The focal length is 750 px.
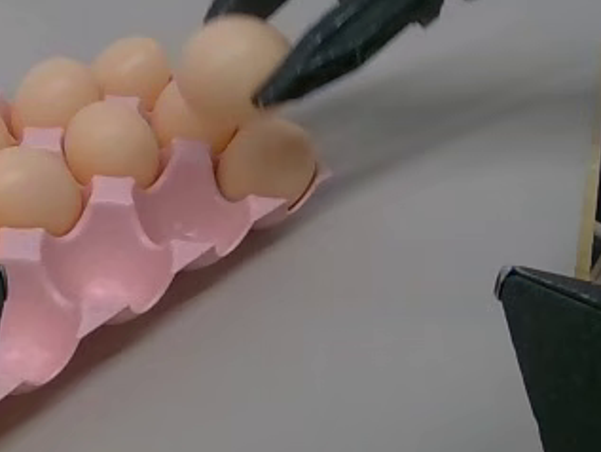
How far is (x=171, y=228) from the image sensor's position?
0.300m

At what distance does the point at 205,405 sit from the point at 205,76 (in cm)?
12.2

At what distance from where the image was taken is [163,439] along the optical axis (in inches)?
9.78

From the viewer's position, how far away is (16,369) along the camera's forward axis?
0.773ft

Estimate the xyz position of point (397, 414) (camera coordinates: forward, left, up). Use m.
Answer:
(0.276, -0.034, -0.068)

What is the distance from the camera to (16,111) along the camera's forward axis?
312 mm

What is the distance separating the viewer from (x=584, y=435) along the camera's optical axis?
89 millimetres

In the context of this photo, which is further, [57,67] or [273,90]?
[57,67]

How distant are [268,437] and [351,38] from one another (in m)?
0.141

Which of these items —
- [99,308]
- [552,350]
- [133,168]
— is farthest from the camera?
[133,168]

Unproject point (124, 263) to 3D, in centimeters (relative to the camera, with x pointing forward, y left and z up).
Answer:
(27.7, 6.7, -1.4)

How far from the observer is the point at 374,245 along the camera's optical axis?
340 millimetres

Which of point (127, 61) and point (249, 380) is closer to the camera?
point (249, 380)

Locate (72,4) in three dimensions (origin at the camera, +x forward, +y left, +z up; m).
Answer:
(0.456, 0.142, 0.139)

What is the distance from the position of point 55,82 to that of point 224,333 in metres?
0.133

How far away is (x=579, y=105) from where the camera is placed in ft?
1.501

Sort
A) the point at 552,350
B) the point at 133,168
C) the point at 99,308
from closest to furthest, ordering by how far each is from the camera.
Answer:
the point at 552,350 < the point at 99,308 < the point at 133,168

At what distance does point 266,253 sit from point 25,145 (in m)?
0.111

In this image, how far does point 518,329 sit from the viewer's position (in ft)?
0.344

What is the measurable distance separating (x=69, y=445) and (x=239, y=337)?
0.257 feet

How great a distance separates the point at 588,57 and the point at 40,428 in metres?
0.409

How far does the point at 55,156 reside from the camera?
28.4cm

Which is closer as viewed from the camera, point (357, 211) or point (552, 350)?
point (552, 350)
